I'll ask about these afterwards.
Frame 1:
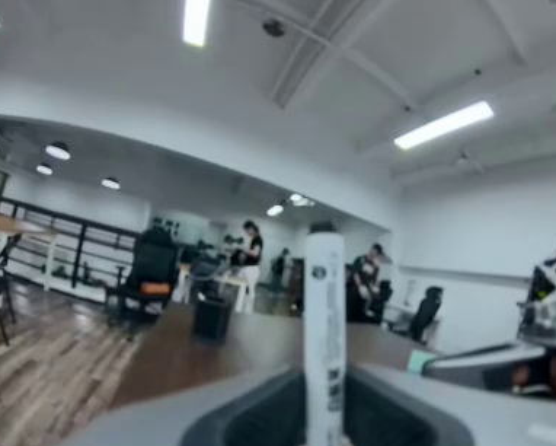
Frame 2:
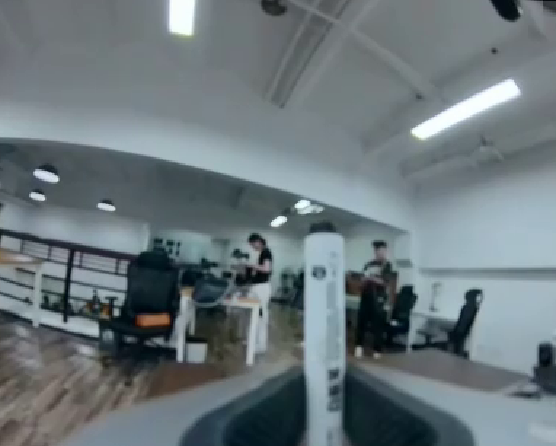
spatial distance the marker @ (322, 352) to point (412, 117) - 3.23 m
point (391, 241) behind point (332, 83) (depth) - 1.50 m
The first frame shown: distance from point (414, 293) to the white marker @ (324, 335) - 3.99 m
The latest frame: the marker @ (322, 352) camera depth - 0.09 m
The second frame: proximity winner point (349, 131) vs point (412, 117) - point (412, 117)
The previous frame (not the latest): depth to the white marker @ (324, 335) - 0.09 m
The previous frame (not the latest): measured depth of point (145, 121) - 2.69 m
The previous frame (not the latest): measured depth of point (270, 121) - 3.22 m
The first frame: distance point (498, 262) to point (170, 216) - 7.32 m
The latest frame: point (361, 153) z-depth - 3.35 m
